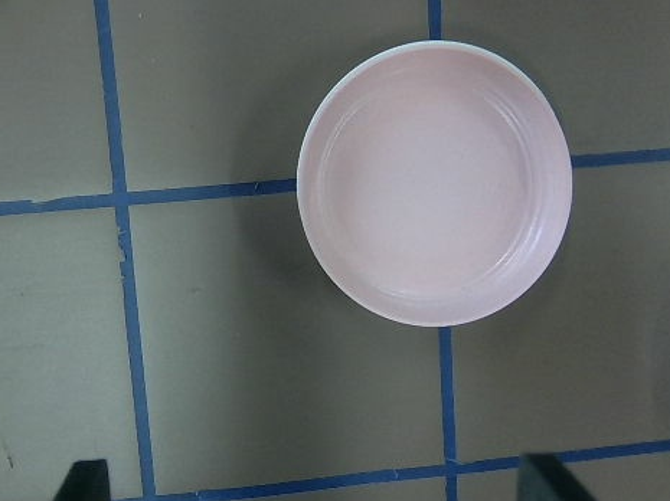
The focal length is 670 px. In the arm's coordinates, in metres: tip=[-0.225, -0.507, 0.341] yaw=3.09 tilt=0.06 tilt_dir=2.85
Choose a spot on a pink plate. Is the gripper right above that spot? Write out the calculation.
Pink plate: at (434, 163)
Going straight down, the gripper lands at: (246, 250)
Offset right in the picture ≈ 0.145 m
Offset up in the picture ≈ 0.065 m
Picture right, in the arm's axes = (cos(yaw), sin(yaw)) = (cos(3.09), sin(3.09)) = (-0.999, 0.052)
Picture up, in the arm's axes = (-sin(yaw), cos(yaw)) = (-0.052, -0.999)
Move = offset right × picture right + offset up × picture up = 0.145 × (-0.999, 0.052) + 0.065 × (-0.052, -0.999) = (-0.148, -0.057) m
Target = tip + move = (-0.225, -0.507) + (-0.148, -0.057) = (-0.373, -0.564) m
Length of the move = √((-0.148)² + (-0.057)²) = 0.159 m
Lined up (within 0.02 m)? 0.159 ≥ 0.02, so no
